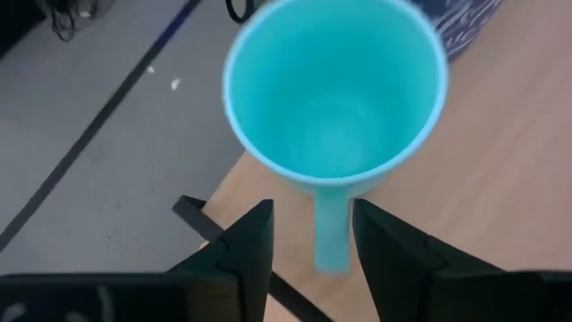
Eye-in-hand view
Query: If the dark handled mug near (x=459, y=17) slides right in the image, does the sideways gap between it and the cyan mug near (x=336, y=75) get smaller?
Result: no
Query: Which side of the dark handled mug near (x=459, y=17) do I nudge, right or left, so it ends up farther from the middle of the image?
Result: left
